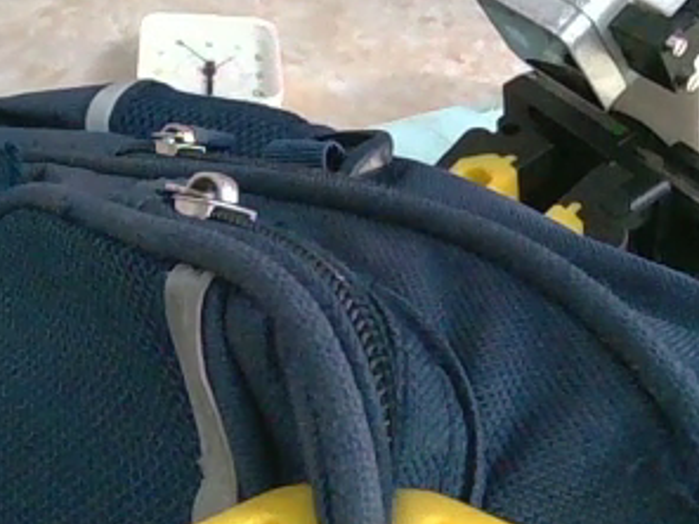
> What's the range from the camera to pixel 636,166? Answer in a sentence.
Along the camera's viewing axis, pixel 636,166 is 26.9 cm out.
> Guess how far pixel 485,55 is from the lens. Answer in a sentence.
The camera is separated from pixel 485,55 by 65.0 cm.
> How much distance separates the camera from pixel 194,79? Answer in a sentence.
Pixel 194,79 appears at a camera distance of 54.8 cm.
> What's the 3D distance pixel 636,166 to pixel 485,55? Answer in a sentence.
As the crow flies, pixel 636,166 to pixel 485,55 is 39.9 cm.
> Which object, pixel 48,43 or pixel 76,444, has more distance to the camera? Answer in a sentence.
Given pixel 48,43 and pixel 76,444, the farther one from the lens is pixel 48,43.
